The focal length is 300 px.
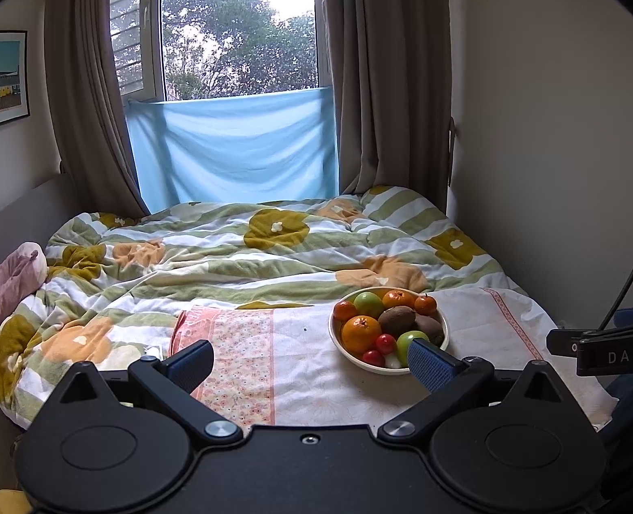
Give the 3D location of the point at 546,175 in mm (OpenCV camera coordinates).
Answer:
(838, -309, 838)

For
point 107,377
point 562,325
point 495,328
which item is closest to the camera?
point 107,377

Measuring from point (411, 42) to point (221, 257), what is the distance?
134.7 centimetres

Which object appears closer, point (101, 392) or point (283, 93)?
point (101, 392)

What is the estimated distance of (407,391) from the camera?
39.2 centimetres

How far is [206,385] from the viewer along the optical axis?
1.333 ft

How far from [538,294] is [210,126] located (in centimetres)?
174.9

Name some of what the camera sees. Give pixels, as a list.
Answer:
- bowl (338, 349)

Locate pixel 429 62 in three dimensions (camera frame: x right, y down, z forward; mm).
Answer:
(578, -1004, 1234)

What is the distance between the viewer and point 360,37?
1090 millimetres

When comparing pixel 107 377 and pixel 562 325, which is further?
pixel 562 325

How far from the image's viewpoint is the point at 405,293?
0.518 meters

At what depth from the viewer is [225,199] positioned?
1.652 meters

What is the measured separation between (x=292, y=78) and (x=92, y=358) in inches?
61.43

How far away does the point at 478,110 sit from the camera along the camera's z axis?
1160mm

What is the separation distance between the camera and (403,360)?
404 mm

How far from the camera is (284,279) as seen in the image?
93.3cm

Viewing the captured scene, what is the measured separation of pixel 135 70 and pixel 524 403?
1.923 meters
